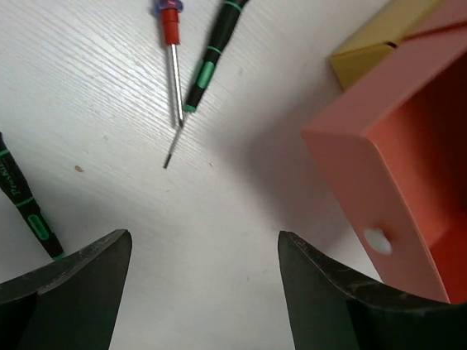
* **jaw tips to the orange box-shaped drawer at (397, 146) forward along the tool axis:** 11.8 cm.
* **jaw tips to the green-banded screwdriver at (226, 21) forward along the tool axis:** 17.9 cm.
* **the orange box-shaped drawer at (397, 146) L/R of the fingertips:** Right.
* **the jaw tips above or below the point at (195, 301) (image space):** Above.
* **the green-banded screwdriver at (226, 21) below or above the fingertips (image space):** Above.
